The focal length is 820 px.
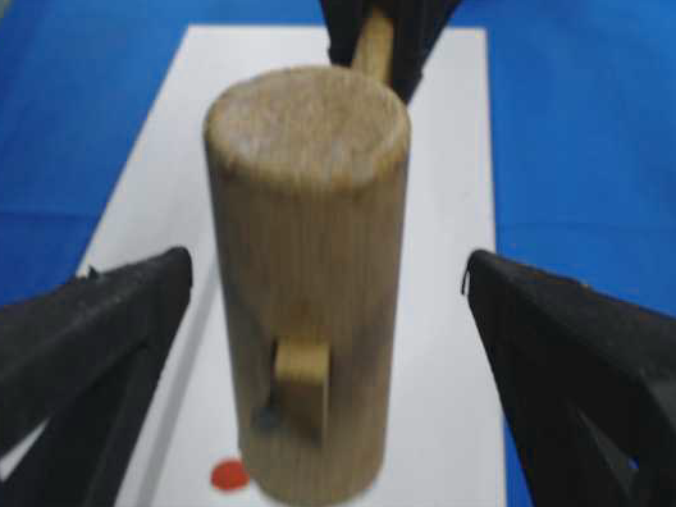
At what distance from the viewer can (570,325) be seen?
0.113 meters

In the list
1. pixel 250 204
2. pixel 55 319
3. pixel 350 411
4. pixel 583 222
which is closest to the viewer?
pixel 55 319

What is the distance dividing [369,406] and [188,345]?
22.3cm

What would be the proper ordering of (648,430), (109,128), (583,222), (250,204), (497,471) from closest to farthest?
(648,430)
(250,204)
(497,471)
(583,222)
(109,128)

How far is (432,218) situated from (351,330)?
0.304 metres

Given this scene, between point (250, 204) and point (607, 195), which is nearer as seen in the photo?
point (250, 204)

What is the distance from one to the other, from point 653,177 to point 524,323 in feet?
1.322

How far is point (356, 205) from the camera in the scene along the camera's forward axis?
6.04 inches

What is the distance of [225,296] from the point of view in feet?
0.603

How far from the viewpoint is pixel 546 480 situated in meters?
0.127

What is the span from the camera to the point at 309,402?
177 mm

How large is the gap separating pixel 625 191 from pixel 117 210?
303mm

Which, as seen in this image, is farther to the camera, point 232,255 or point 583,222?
point 583,222

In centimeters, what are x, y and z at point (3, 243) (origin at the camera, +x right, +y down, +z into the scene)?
(-19.7, -0.6, 47.4)

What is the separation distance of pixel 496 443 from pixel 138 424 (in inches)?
10.08

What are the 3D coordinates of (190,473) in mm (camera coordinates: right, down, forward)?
(-62, 93, 344)

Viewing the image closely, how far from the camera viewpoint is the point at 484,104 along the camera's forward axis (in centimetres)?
54.8

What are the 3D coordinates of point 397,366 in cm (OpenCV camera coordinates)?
(2.9, 5.5, 40.0)

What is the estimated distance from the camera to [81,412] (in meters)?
0.134

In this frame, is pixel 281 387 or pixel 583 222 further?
pixel 583 222

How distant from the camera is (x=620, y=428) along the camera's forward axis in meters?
0.095

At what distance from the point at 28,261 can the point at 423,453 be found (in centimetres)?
25.1

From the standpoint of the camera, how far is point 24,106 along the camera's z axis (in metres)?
0.572
